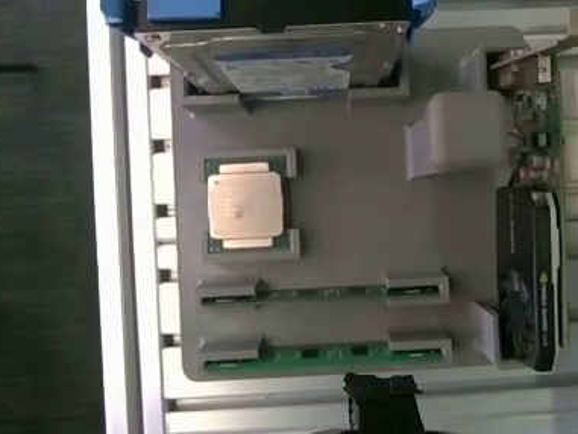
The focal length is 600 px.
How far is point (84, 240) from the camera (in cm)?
118.3
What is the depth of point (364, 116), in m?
0.363
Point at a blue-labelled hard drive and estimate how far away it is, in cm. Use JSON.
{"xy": [264, 32], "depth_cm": 21.6}
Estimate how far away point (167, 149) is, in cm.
37.3
